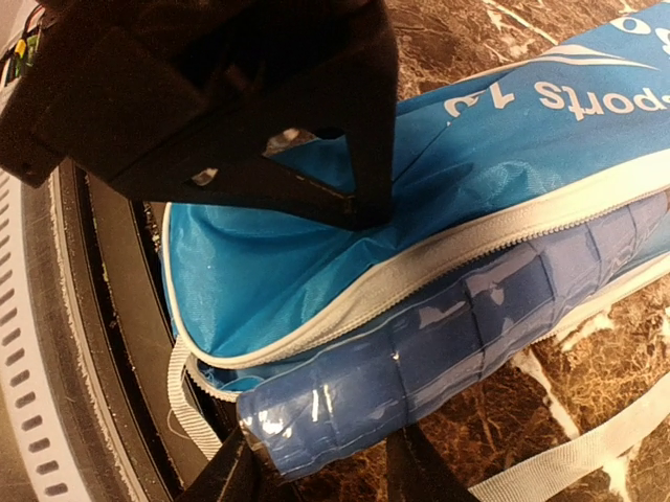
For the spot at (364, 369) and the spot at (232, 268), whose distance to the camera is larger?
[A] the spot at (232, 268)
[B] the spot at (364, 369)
[A]
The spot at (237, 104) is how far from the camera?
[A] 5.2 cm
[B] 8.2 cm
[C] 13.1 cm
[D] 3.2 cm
[A]
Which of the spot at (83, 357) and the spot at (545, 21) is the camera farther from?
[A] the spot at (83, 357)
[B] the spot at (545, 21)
[B]
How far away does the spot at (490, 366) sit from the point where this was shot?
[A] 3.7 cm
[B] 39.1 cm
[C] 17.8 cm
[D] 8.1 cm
[D]
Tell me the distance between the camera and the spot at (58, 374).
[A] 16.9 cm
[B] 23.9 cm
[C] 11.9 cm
[C]
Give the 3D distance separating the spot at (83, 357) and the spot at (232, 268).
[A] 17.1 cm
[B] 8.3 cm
[B]
